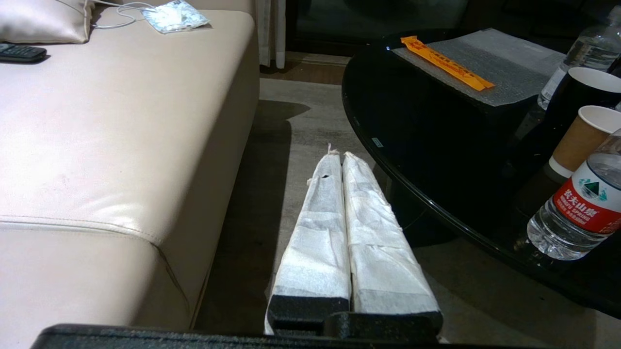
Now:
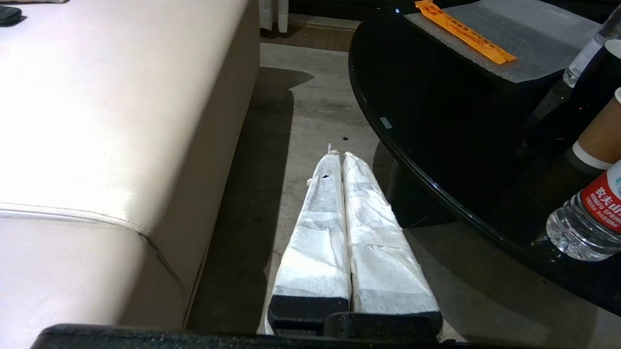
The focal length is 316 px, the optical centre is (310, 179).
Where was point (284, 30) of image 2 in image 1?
[281, 66]
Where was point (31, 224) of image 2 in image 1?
[52, 234]
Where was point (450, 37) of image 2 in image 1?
[434, 68]
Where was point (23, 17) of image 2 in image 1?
[47, 56]
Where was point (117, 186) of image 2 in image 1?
[131, 201]
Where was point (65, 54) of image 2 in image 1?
[84, 86]
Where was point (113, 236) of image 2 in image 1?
[127, 245]
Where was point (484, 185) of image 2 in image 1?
[470, 196]
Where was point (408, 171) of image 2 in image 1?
[399, 184]
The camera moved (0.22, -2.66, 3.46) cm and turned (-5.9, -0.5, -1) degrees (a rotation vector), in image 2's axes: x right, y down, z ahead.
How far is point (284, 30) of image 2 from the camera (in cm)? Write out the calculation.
In image 1: (281, 66)
Lens distortion: small
Without the rotation = (281, 66) rotated by (5.9, 0.5, 1) degrees = (285, 27)
Parallax in y = 27 - 30 = -3 px, too small to triangulate
Depth ≈ 157.2 cm
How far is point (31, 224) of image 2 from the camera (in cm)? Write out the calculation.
In image 1: (52, 234)
Lens distortion: small
Without the rotation = (52, 234) rotated by (5.9, 0.5, 1) degrees = (59, 196)
Parallax in x = 59 - 31 = 28 px
Pixels from centre = 59 - 310 = -251 px
Depth = (focal length * move right - pixels from centre * move ahead) / parallax = (316 * 0.22 - (-251) * 3.46) / 28 = (69.52 - (-868.46)) / 28 = 937.98 / 28 = 33.5 cm
